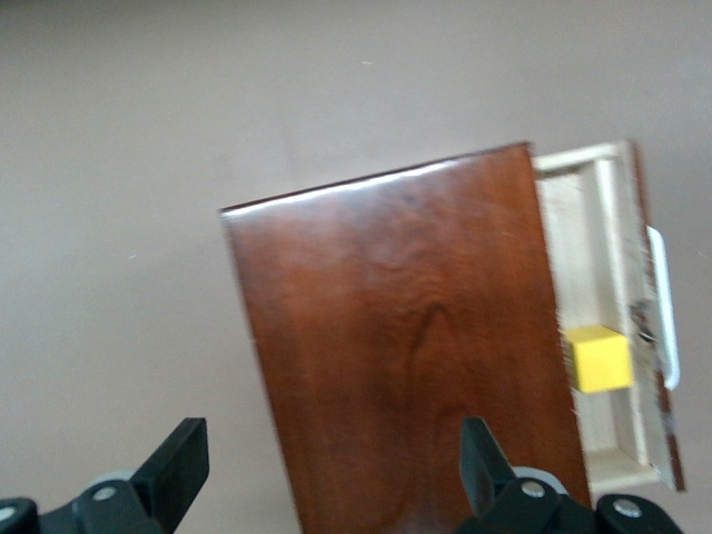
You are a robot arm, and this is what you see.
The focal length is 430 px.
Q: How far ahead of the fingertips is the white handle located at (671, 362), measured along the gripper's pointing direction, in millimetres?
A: 216
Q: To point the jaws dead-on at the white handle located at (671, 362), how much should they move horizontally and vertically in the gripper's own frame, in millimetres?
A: 289 to the right / 38 down
